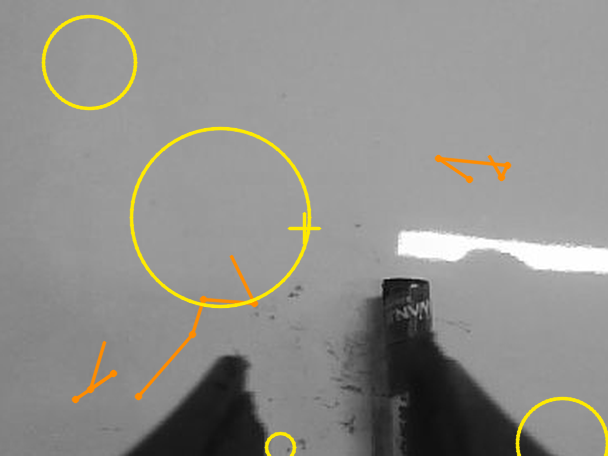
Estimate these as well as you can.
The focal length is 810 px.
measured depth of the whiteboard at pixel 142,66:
37.7cm.
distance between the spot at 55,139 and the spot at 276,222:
10.8cm.
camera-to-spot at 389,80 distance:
37.1cm.
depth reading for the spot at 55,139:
37.7cm.
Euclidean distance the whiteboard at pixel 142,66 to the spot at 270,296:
12.0cm.
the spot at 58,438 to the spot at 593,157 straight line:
27.3cm.
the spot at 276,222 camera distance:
37.0cm.
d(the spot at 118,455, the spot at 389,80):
20.9cm.
